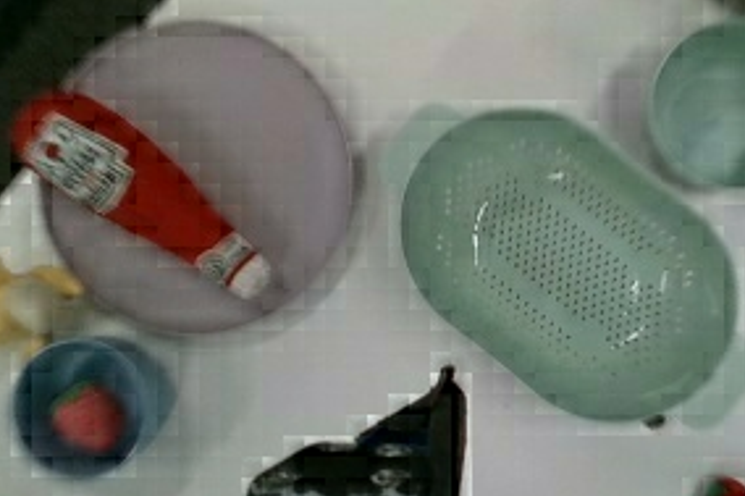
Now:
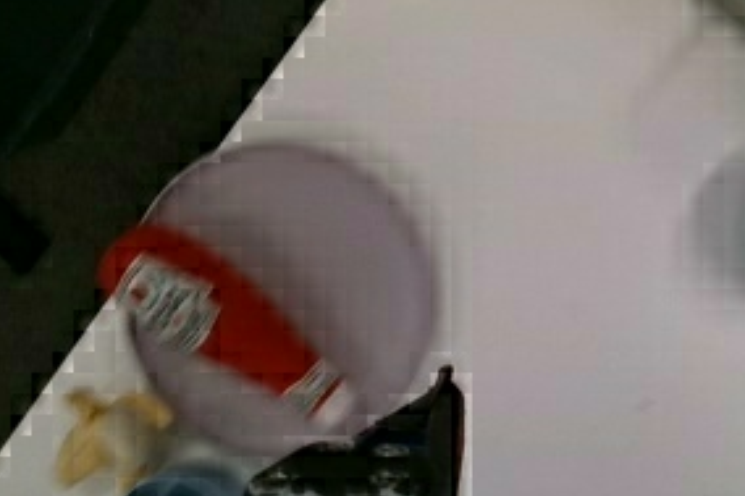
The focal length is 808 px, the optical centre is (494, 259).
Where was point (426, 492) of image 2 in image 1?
on the gripper
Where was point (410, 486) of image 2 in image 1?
on the gripper
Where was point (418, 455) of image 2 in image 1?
on the gripper
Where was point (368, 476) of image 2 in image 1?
on the gripper
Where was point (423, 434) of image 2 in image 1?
on the gripper
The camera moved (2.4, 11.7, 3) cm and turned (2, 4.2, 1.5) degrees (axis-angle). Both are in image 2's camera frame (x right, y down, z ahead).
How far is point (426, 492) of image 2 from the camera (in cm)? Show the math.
Match in image 1: it moves with the camera, so can't triangulate
Depth by eye ≈ 11.3 cm
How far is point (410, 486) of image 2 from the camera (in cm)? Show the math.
Match in image 1: it moves with the camera, so can't triangulate
Depth by eye ≈ 11.2 cm
